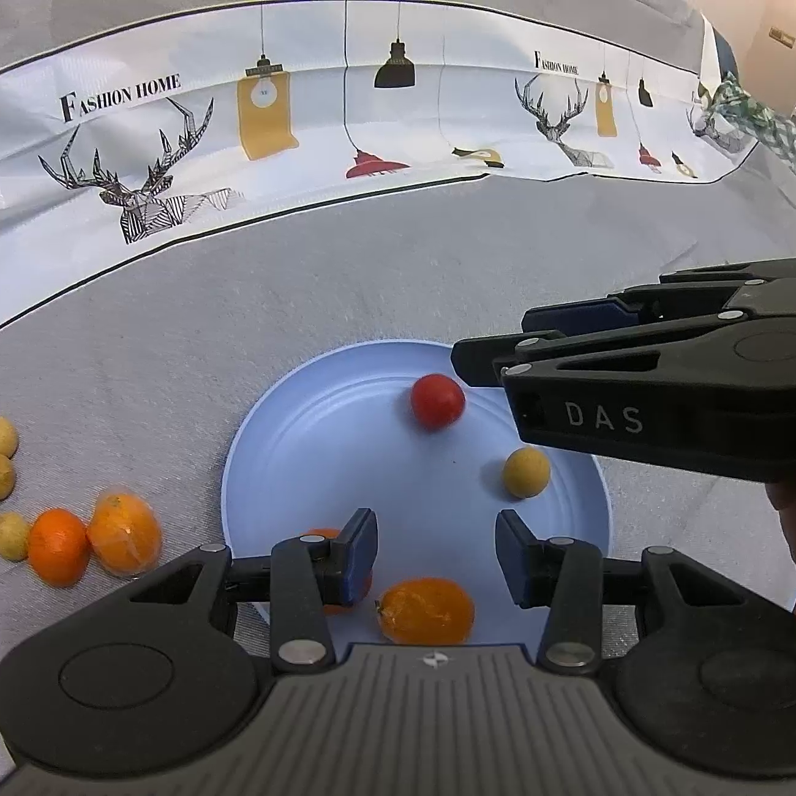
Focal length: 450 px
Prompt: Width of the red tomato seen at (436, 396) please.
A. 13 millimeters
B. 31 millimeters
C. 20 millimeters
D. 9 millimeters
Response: B

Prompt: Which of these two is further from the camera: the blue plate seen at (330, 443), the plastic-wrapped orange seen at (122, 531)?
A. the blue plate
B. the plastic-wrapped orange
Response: A

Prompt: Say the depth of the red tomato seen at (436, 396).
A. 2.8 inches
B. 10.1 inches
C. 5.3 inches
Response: B

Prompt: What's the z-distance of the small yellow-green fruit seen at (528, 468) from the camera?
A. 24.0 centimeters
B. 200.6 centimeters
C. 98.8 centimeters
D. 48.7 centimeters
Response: A

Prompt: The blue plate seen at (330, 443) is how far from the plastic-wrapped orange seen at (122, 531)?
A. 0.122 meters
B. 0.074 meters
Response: A

